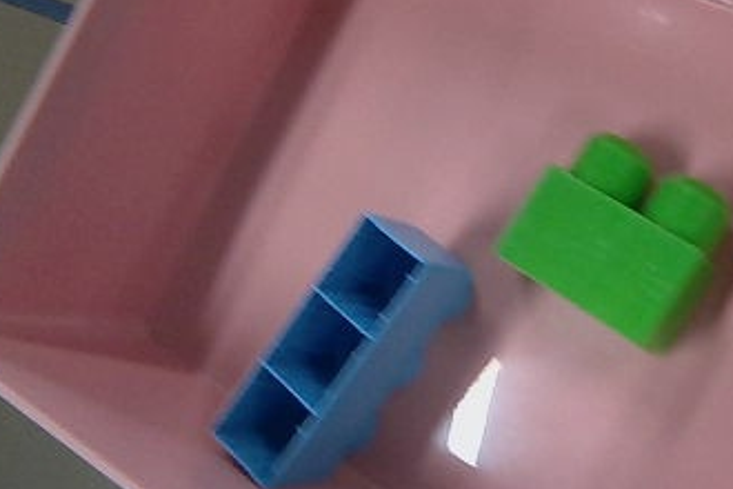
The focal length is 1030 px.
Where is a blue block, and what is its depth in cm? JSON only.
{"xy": [354, 345], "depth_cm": 37.8}
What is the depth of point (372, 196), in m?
0.422
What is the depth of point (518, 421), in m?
0.381
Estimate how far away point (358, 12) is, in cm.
44.3
